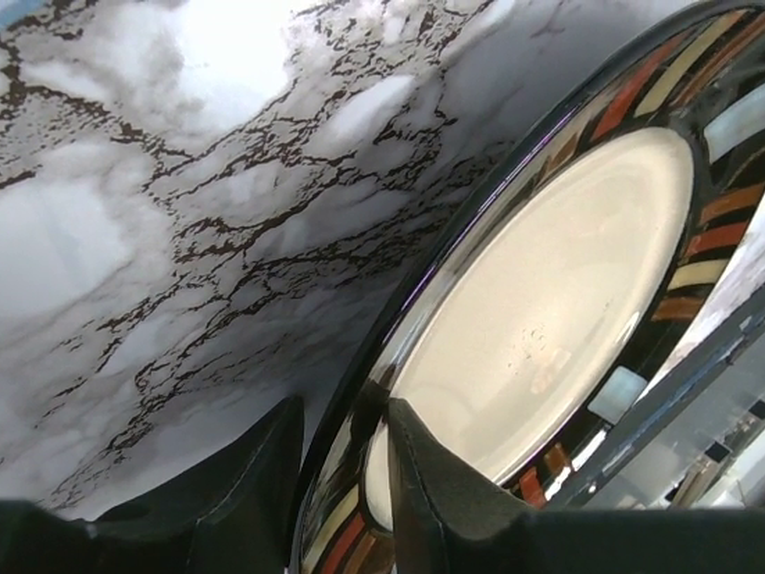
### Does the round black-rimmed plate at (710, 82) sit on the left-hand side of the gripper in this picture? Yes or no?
No.

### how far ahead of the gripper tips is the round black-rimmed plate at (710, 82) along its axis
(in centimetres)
~6 centimetres.

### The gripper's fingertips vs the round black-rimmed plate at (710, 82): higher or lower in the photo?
Lower.

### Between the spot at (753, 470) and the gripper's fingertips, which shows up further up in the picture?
The gripper's fingertips.

